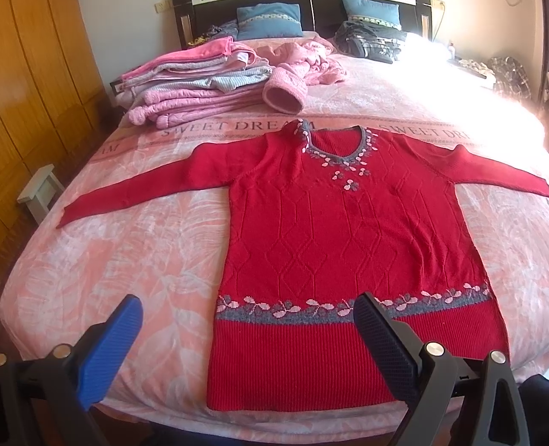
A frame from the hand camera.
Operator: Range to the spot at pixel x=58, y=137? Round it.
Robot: That's 130 centimeters.
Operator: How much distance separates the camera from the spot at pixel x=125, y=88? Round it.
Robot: Its depth is about 62 centimeters.
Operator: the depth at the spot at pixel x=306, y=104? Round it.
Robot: The spot at pixel x=306, y=104 sits about 72 centimeters away.
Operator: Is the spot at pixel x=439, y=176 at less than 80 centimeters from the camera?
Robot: Yes
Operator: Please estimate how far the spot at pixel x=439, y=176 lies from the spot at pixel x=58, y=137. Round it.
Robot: Looks like 209 centimeters.
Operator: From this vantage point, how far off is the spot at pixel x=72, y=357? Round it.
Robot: 6 centimeters, roughly.
